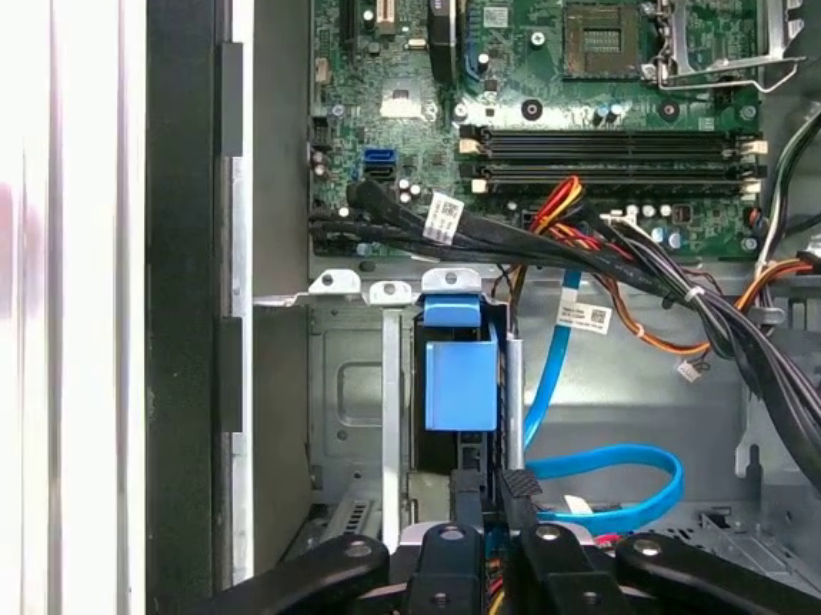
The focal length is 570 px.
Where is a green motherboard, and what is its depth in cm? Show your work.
Position in the image: (547, 94)
Edges: (311, 82), (756, 95)
Size in the image = √((756 − 311)² + (95 − 82)²) = 445 px
Real size ≈ 24.2 cm
Depth = focal length × real size / size in the image = 570 × 24.2 / 445 = 31.0 cm
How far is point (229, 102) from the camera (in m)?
0.155
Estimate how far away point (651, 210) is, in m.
0.297
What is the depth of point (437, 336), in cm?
16.9
